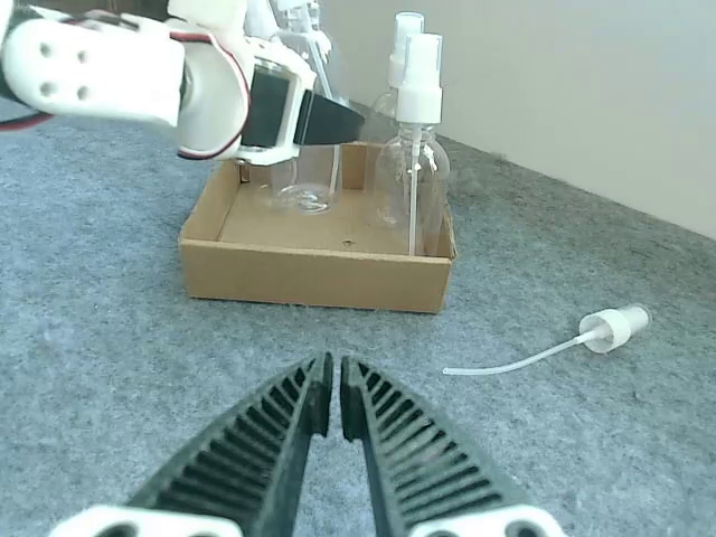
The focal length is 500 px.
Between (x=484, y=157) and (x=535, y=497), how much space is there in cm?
34.3

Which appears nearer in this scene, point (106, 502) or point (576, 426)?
point (106, 502)

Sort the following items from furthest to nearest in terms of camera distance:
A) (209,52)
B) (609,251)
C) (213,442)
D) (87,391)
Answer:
(609,251) → (87,391) → (209,52) → (213,442)

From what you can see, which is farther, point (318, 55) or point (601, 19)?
point (601, 19)

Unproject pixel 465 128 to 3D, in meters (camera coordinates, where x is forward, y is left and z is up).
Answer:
(0.505, -0.096, 0.141)

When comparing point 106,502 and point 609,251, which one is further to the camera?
point 609,251

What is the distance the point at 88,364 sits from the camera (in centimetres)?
25.6

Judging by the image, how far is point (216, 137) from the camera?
192mm

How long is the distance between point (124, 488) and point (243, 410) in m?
0.143

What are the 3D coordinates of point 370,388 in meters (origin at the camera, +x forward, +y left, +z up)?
(0.118, 0.000, -0.028)

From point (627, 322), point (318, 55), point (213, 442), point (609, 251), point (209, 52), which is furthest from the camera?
point (609, 251)

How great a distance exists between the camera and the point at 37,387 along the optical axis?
0.242 metres

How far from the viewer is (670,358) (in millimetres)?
293

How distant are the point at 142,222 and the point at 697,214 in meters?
0.425

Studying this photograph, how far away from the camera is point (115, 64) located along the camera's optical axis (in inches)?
6.00

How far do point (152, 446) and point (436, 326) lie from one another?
0.161 metres

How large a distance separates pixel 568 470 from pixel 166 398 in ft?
0.628

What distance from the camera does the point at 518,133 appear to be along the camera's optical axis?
473 mm

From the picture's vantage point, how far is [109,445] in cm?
22.2

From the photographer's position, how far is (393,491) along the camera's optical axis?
3.35 inches

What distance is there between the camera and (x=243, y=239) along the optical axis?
0.347m

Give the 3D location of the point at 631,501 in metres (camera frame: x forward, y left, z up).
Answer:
(0.221, -0.114, -0.102)

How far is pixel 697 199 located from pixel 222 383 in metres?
0.381
